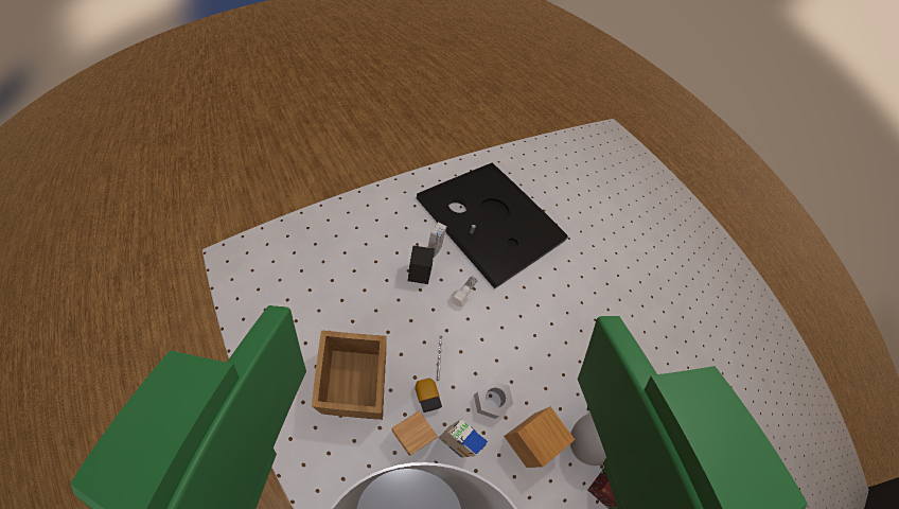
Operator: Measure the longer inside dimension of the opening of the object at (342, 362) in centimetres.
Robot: 7.0 centimetres
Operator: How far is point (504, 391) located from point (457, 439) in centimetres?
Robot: 10.3 centimetres
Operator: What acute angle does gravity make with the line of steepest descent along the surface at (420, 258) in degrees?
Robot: 90°
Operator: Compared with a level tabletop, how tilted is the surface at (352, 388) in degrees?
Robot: 0°
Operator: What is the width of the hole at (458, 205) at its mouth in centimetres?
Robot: 3.1 centimetres
